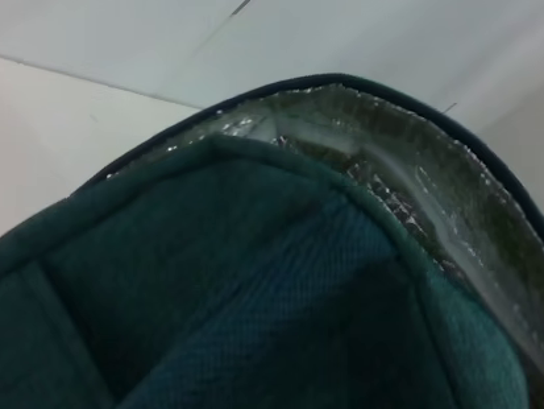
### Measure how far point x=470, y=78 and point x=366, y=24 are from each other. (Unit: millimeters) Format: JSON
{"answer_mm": 474}

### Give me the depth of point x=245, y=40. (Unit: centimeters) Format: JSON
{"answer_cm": 70.9}

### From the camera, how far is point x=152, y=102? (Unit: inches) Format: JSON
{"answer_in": 27.3}

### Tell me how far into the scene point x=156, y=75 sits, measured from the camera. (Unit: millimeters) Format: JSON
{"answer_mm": 669}

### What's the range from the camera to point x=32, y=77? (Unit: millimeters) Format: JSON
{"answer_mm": 551}

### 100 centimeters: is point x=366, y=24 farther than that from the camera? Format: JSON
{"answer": false}

